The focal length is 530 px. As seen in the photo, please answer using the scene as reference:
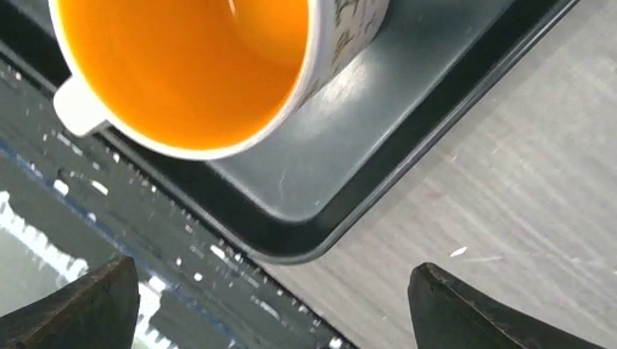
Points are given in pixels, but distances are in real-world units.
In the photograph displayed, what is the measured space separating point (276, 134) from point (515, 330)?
21.0cm

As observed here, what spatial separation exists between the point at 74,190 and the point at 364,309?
0.692ft

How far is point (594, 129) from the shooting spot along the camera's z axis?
0.242 m

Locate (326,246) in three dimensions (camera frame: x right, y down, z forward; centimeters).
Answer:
(0.9, 3.8, 28.0)

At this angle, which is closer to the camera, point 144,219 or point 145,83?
point 145,83

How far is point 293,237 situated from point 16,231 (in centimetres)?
23.1

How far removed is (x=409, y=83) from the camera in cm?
25.7

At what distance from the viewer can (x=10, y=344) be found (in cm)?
8.0

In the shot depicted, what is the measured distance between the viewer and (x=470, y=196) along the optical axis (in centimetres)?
27.2

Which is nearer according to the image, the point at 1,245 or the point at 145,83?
the point at 145,83

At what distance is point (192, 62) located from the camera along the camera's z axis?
207mm

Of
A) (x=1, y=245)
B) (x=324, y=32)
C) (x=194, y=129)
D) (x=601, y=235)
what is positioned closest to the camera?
(x=324, y=32)

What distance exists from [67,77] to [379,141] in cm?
18.5

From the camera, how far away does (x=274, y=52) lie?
24.3 cm

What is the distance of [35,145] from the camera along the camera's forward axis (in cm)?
35.0

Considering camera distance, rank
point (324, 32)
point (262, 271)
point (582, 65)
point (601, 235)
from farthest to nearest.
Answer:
point (262, 271) → point (601, 235) → point (582, 65) → point (324, 32)

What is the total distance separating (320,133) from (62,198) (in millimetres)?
198

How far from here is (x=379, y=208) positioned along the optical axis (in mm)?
290

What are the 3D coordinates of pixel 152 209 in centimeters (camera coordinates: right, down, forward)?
(-10.2, 2.3, 34.0)

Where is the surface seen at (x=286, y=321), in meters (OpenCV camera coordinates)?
(-0.015, 0.098, 0.345)

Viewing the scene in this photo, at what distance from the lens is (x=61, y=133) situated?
0.338 metres

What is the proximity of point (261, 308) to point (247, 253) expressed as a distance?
0.205 feet
